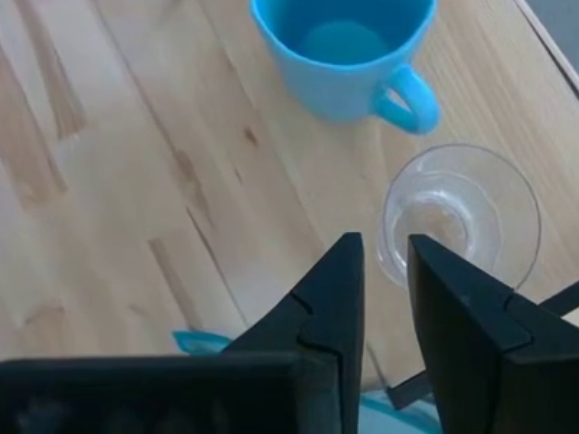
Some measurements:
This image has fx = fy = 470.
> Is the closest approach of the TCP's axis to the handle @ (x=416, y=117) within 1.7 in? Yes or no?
Yes
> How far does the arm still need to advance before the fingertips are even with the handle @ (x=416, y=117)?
13.1 cm
